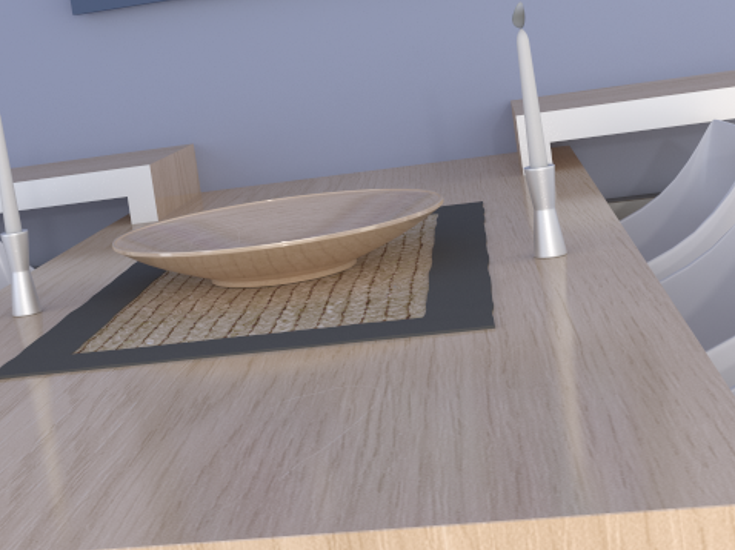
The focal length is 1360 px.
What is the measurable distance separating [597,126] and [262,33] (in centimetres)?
89

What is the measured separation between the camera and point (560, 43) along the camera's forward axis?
319 centimetres

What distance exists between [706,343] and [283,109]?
4.66ft

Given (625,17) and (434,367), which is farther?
(625,17)

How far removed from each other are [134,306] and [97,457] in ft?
2.34

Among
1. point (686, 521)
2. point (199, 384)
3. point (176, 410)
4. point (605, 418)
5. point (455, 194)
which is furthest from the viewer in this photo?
point (455, 194)

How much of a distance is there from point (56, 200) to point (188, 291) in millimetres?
1004

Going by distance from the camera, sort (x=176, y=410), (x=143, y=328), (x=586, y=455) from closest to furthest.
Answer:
1. (x=586, y=455)
2. (x=176, y=410)
3. (x=143, y=328)

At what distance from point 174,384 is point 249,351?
0.13 metres

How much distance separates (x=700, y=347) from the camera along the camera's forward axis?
1.35 metres

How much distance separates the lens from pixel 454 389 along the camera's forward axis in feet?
4.29

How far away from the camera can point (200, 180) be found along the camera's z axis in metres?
3.32

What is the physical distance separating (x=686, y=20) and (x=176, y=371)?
201 cm

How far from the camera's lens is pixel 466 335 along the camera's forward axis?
1512 millimetres

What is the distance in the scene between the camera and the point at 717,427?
3.65 feet

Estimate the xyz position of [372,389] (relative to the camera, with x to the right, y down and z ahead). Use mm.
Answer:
(4, 110, 1342)

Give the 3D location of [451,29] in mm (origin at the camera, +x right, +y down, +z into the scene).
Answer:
(196, -574, 3205)

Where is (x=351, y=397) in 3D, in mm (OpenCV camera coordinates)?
(-17, 116, 1324)

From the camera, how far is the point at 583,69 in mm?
3200

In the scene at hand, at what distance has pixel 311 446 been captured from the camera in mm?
1185

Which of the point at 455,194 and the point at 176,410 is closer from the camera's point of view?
the point at 176,410

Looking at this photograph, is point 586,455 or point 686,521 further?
point 586,455

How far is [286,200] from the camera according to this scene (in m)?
2.26
